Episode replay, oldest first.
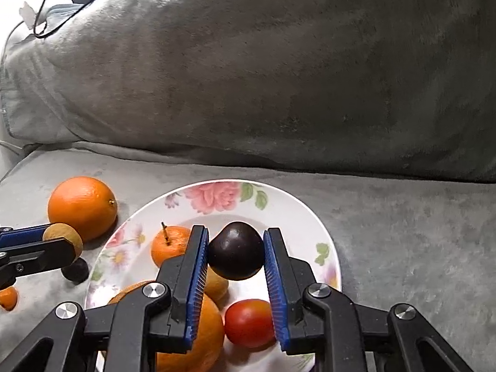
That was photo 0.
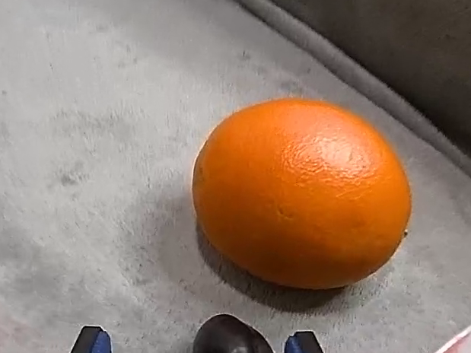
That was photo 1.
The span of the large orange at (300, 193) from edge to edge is seven centimetres.
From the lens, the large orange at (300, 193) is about fourteen centimetres away.
